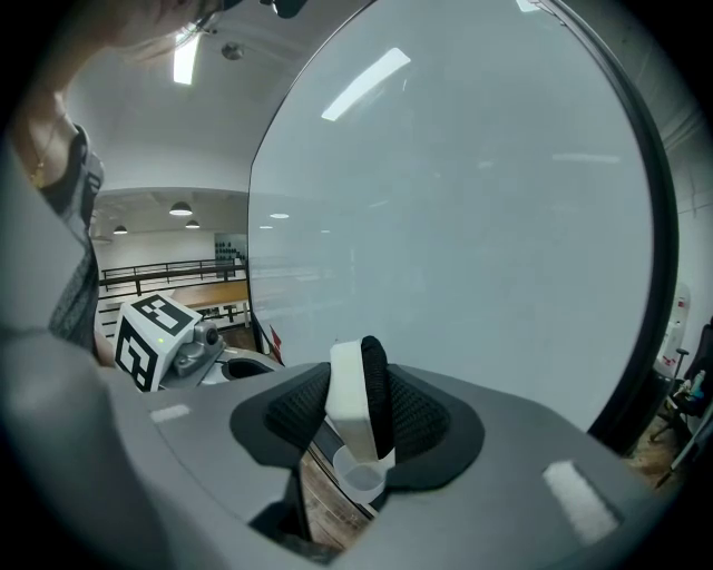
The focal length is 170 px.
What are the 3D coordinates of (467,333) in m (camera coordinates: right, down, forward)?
(0.076, 0.035, 0.104)

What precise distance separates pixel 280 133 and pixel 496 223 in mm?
603

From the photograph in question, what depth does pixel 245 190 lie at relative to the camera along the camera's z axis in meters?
2.044

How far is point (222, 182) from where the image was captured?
1.775m

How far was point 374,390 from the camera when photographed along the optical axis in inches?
3.63

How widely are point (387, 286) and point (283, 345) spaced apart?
425mm

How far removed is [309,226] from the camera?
0.272 metres

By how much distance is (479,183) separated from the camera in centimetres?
8.6

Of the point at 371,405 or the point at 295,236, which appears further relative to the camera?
the point at 295,236

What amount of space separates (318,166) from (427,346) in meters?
0.288

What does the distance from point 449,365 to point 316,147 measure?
0.345 metres

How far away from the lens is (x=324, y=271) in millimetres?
246

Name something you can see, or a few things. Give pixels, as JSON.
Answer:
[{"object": "small clear box", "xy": [360, 478]}]

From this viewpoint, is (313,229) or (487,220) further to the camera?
(313,229)

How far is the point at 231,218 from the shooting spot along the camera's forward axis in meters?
3.578

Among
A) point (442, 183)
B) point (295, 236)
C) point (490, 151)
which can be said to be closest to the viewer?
point (490, 151)

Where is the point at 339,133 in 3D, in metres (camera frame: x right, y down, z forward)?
(-0.027, -0.208, 0.187)

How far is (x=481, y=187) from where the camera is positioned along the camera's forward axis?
8.5cm
